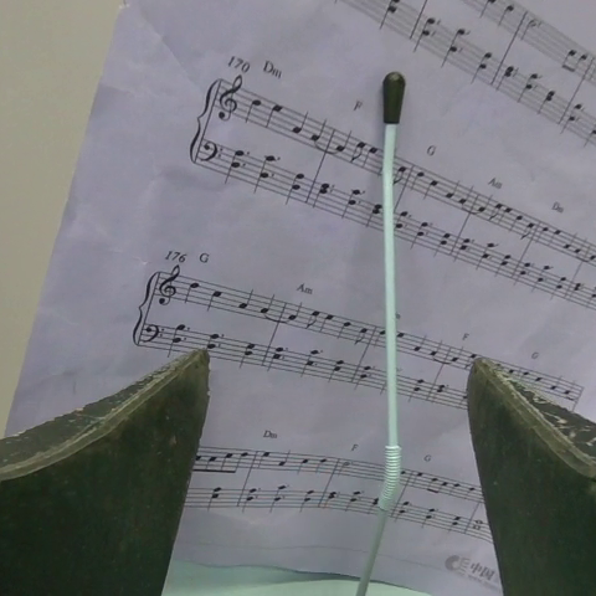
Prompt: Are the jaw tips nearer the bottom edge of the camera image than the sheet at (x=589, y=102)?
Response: Yep.

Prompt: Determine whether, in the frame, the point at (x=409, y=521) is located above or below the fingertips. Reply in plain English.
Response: The point at (x=409, y=521) appears below the fingertips in the frame.

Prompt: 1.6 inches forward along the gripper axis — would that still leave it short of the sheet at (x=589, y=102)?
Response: yep

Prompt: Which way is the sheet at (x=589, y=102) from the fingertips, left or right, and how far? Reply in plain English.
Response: Probably 3.1 inches to the right.

